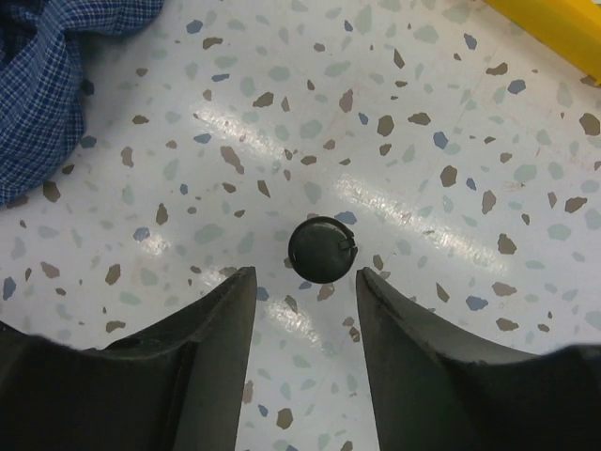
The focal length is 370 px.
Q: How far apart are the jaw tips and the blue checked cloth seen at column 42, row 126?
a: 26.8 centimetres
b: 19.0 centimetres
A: a
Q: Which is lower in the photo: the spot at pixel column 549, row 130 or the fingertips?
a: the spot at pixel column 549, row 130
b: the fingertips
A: b
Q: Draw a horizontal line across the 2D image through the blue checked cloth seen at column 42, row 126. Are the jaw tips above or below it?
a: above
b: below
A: b
